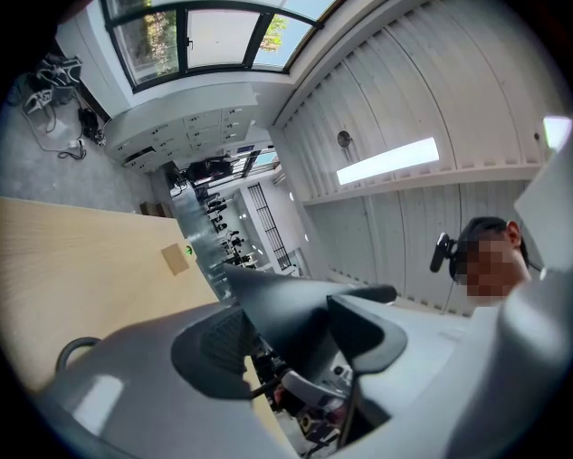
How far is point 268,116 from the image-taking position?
85.24 inches

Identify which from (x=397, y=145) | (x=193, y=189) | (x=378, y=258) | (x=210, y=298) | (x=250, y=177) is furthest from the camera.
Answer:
(x=250, y=177)

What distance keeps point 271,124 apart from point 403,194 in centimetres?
277.7

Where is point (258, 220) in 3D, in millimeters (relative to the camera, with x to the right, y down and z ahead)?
(-1497, -484, 7207)

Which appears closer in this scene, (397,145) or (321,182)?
(397,145)

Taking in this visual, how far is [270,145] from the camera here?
139.06 inches

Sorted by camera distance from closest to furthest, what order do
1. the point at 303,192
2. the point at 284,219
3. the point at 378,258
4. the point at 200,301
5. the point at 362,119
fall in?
the point at 200,301
the point at 362,119
the point at 378,258
the point at 303,192
the point at 284,219

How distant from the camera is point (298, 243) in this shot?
7.930m

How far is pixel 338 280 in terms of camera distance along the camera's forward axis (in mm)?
2969

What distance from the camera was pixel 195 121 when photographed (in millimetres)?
1137

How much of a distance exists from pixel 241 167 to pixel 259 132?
288.5cm

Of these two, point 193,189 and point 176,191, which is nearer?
point 176,191

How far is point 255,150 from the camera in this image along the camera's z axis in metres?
3.538

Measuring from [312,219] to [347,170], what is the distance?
1.638 metres

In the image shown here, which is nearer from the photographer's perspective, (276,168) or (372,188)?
(372,188)

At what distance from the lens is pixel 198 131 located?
1.331 m

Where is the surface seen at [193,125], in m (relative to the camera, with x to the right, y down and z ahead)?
(-1.083, -1.199, 1.178)

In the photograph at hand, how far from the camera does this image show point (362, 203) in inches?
72.79

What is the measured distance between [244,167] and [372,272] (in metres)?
5.679

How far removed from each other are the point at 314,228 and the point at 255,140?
2.578 metres

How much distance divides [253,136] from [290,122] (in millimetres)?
912

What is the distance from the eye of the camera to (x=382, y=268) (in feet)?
6.413

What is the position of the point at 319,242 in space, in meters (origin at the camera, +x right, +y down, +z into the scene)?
(0.805, 0.306, 3.217)
